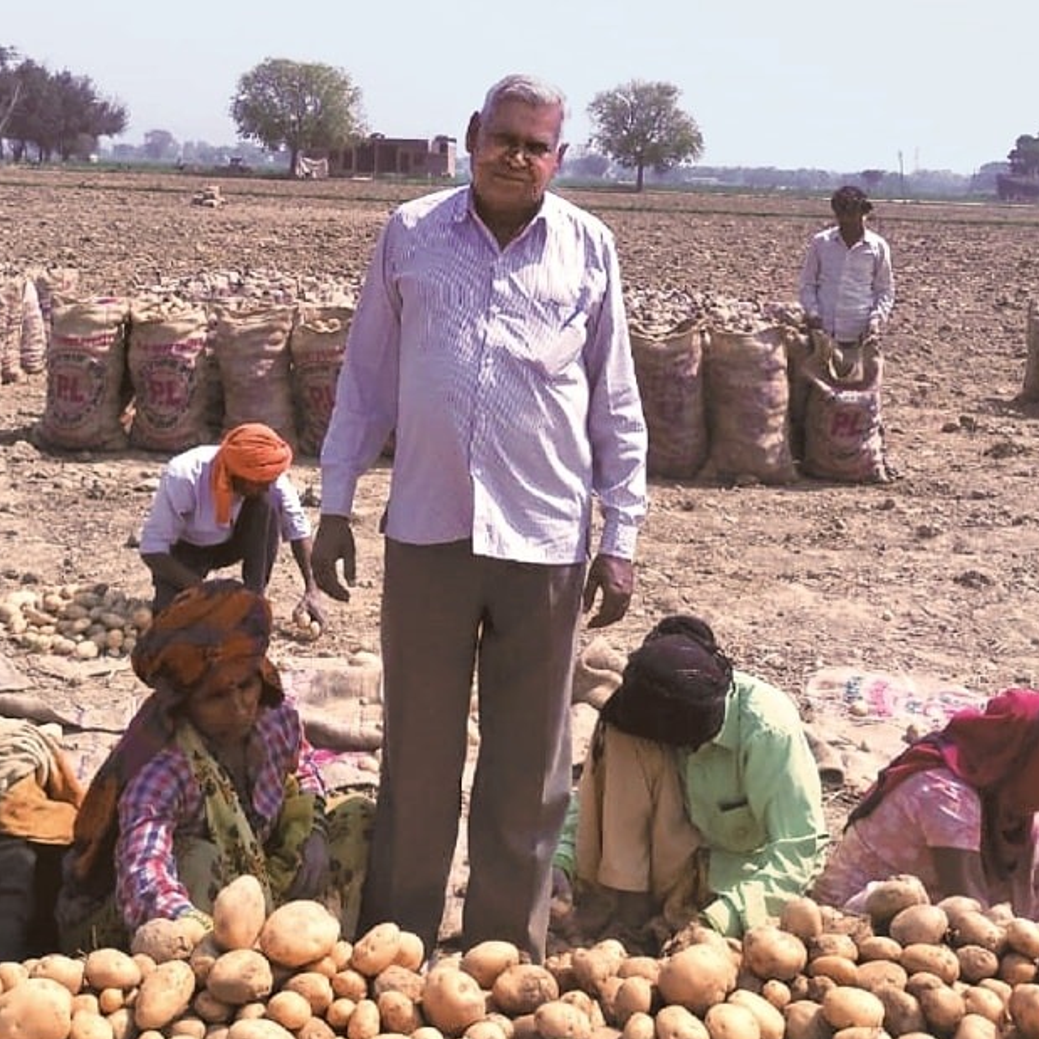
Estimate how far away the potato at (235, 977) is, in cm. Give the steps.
Opposite edges: (205, 978), (274, 978)
True size ≈ 10.7 cm
Apparent size = 274 - 205 = 69 px
Focal length ≈ 1550 px
Depth = focal length × true size / apparent size = 1550 × 10.7 / 69 = 240.4 cm
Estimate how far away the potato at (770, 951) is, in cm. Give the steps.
Opposite edges: (741, 953), (808, 953)
True size ≈ 10.9 cm
Apparent size = 808 - 741 = 67 px
Depth = focal length × true size / apparent size = 1550 × 10.9 / 67 = 252.2 cm
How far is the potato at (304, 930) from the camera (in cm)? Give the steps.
Opposite edges: (259, 936), (341, 936)
True size ≈ 13.0 cm
Apparent size = 341 - 259 = 82 px
Depth = focal length × true size / apparent size = 1550 × 13.0 / 82 = 245.7 cm
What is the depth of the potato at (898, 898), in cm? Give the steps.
Opposite edges: (863, 915), (920, 883)
True size ≈ 11.4 cm
Apparent size = √((920 - 863)² + (915 - 883)²) = 65 px
Depth = focal length × true size / apparent size = 1550 × 11.4 / 65 = 271.8 cm
